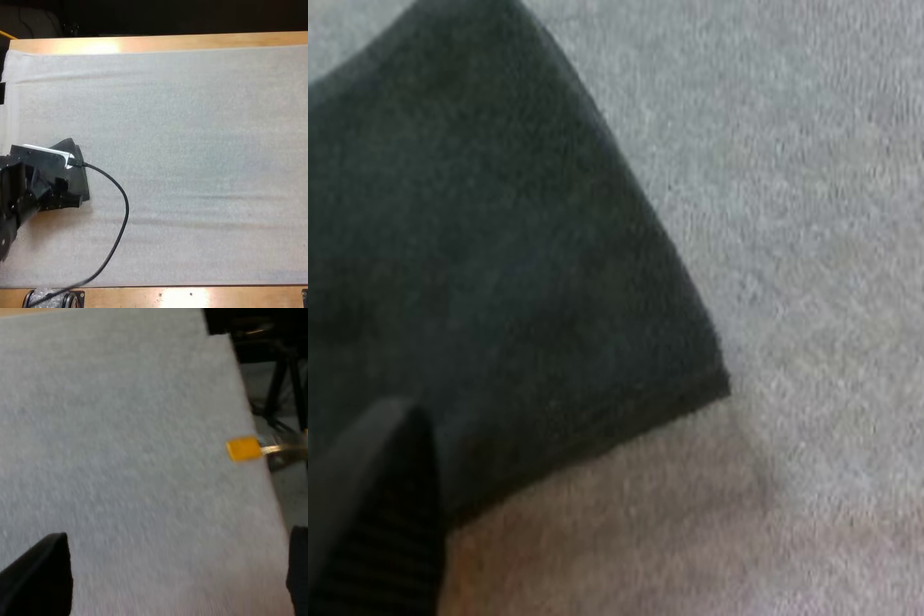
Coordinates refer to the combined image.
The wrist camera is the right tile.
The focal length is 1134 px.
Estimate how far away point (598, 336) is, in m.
0.35
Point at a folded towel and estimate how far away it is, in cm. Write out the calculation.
Position in the image: (437, 260)
Edge pixels: (314, 82), (518, 489)
Size in the image = √((518 - 314)² + (489 - 82)²) = 455 px
True size ≈ 14.8 cm
Depth = focal length × true size / size in the image = 1134 × 14.8 / 455 = 36.9 cm
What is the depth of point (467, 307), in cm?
35.5
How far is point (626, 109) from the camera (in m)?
0.40
